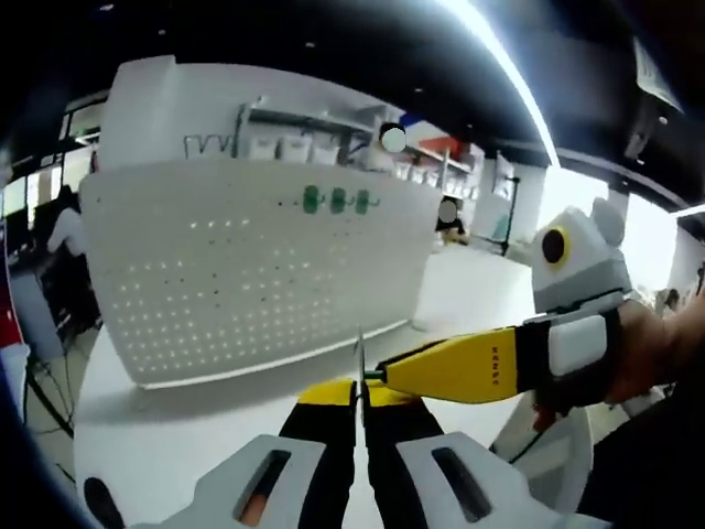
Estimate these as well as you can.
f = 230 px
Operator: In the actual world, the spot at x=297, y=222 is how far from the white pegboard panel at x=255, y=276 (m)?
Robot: roughly 0.108 m
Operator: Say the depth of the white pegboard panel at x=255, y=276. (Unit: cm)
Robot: roughly 34.3 cm
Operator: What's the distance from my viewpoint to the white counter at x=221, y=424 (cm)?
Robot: roughly 26.7 cm
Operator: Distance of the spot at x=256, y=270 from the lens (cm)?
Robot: roughly 34.1 cm
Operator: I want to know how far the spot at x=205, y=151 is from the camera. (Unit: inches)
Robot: roughly 77.9 in
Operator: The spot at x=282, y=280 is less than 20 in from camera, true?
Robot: yep
